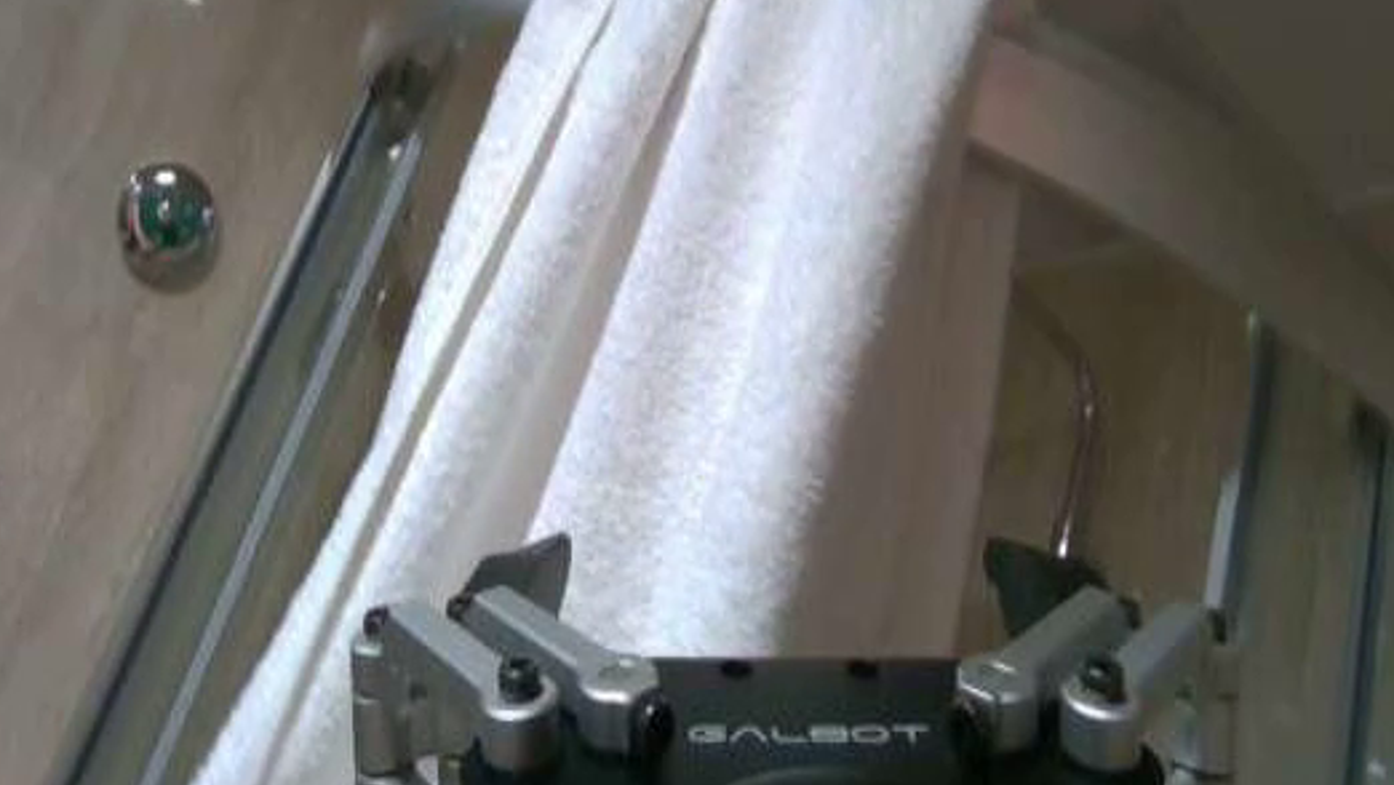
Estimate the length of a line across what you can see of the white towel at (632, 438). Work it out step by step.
Actual size ~ 22.5 cm
Edge pixels: (409, 338), (959, 586)
Apparent size = sqrt((959 - 409)**2 + (586 - 338)**2) = 603 px
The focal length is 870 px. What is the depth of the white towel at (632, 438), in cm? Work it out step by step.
Depth = focal length * actual size / apparent size = 870 * 22.5 / 603 = 32.5 cm
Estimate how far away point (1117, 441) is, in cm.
104.4
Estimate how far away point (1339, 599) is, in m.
0.42
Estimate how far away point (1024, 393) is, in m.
1.20
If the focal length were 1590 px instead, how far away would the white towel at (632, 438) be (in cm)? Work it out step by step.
Depth = focal length * actual size / apparent size = 1590 * 22.5 / 603 = 59.3 cm
